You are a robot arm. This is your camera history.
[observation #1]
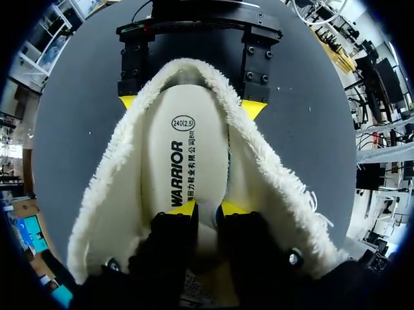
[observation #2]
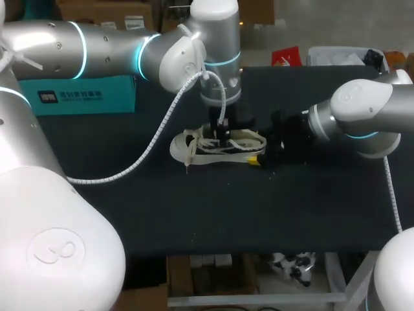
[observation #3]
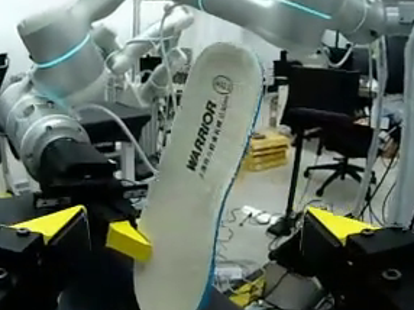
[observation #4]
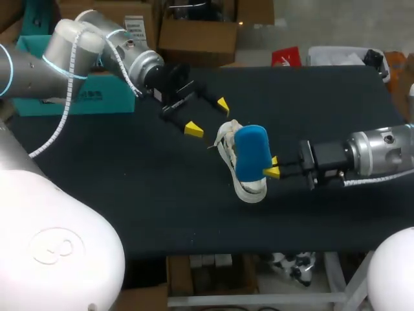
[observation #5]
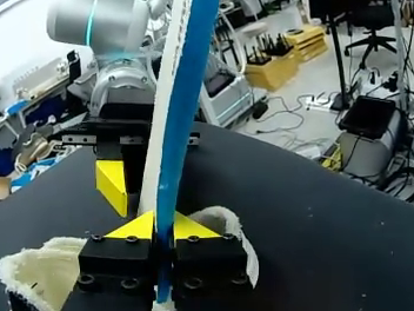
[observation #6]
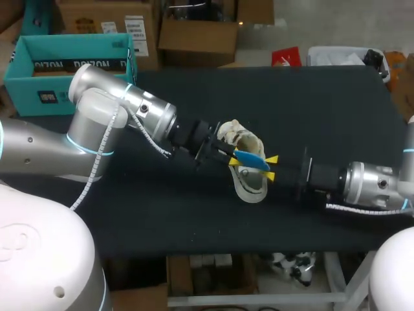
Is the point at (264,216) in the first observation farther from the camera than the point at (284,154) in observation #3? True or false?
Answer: False.
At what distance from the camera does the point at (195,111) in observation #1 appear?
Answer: Roughly 0.101 m.
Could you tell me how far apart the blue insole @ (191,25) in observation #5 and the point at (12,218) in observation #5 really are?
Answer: Roughly 0.515 m.
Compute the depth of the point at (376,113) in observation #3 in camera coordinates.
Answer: Roughly 0.929 m.
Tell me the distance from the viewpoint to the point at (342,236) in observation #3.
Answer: Roughly 0.075 m.
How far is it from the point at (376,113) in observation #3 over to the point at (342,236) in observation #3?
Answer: Roughly 1.025 m.
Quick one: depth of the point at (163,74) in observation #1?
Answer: Roughly 0.080 m.
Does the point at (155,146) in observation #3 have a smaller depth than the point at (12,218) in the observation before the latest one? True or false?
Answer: False.
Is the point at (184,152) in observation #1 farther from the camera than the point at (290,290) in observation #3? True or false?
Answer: False.
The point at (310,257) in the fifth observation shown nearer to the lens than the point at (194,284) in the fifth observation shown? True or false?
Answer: False.
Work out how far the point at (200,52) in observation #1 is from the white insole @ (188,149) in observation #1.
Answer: Roughly 0.115 m.
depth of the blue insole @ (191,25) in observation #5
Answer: Roughly 0.060 m.
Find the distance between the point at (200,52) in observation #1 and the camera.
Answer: Roughly 0.128 m.
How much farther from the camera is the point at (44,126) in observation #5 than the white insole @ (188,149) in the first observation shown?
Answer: 0.964 m.
